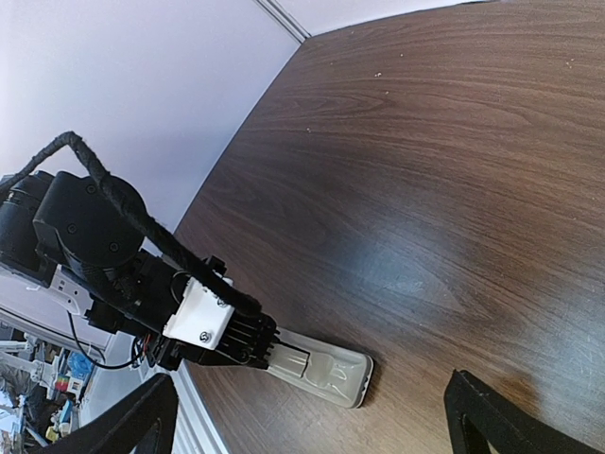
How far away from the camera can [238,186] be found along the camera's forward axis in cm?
56.6

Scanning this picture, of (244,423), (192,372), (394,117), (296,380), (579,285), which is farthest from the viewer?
(192,372)

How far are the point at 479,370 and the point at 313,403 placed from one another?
15.5 centimetres

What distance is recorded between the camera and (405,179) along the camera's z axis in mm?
321

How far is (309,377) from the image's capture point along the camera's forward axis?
262mm

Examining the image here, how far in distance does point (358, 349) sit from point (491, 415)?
0.21 meters

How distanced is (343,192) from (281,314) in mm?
158

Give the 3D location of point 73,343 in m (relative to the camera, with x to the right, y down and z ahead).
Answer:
(-0.607, 0.308, 0.641)

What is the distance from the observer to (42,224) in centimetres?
13.8

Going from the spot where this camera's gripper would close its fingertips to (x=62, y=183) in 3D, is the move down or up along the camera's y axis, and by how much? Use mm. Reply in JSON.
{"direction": "up", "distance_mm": 78}

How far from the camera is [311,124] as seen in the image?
1.634 feet

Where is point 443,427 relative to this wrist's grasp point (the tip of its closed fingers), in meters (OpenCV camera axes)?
(0.098, 0.093, 0.096)

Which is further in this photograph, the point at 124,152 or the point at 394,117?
the point at 124,152

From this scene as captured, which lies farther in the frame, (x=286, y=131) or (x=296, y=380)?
(x=286, y=131)

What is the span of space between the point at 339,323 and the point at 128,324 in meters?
0.43

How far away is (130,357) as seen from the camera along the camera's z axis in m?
0.57

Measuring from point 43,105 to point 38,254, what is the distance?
21.98 inches

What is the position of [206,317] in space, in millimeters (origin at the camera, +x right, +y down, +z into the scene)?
(-64, 59, 193)

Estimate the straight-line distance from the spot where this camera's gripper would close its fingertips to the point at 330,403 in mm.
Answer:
199

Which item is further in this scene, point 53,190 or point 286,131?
point 286,131

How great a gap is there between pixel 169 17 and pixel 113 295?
68.3 cm

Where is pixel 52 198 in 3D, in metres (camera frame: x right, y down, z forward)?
(-0.144, -0.015, 0.141)

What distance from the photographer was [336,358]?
25.5 cm

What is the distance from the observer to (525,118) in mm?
249

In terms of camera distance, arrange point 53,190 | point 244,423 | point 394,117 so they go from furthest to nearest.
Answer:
point 394,117 > point 244,423 > point 53,190

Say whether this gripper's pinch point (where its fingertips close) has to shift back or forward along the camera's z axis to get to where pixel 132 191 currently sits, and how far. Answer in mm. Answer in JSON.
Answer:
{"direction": "forward", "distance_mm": 84}

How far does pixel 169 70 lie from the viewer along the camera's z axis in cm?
63.2
